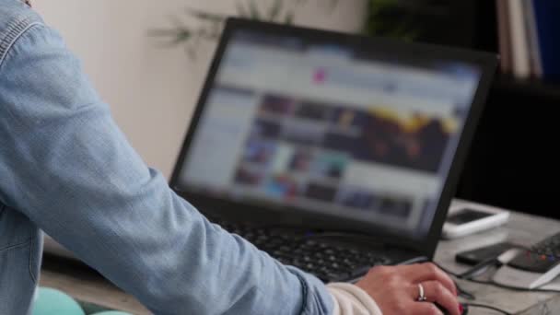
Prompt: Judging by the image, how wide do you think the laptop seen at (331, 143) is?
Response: 0.36 meters.

